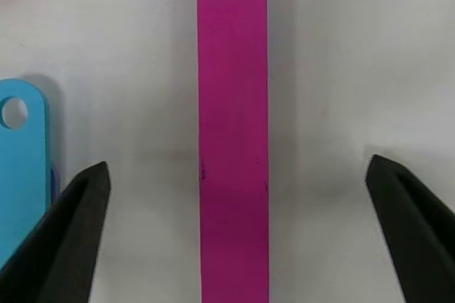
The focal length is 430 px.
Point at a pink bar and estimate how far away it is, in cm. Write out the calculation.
Pixel: (234, 279)
Opposite edges: (198, 176), (268, 176)
Size in pixels = 268 - 198 = 70 px
Physical size: about 2.0 cm
Distance = focal length * physical size / size in pixels = 430 * 2.0 / 70 = 12.3 cm
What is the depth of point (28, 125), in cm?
12.5
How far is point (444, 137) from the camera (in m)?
0.13
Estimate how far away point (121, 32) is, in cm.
13.3
